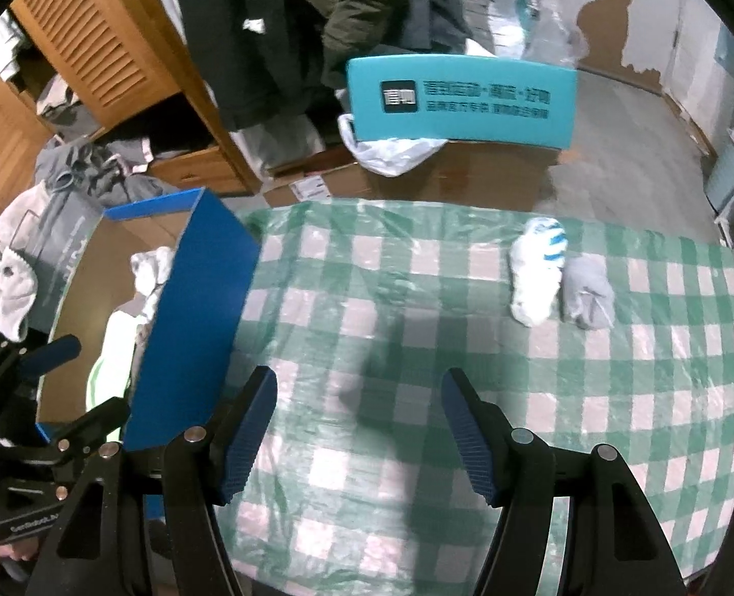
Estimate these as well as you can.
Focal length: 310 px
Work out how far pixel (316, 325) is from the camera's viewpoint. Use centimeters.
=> 28.5cm
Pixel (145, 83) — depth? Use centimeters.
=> 47.7cm
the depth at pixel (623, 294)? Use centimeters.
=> 23.8cm
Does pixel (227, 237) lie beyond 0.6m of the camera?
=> no
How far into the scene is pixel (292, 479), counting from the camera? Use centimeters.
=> 23.4cm
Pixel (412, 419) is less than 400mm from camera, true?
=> yes
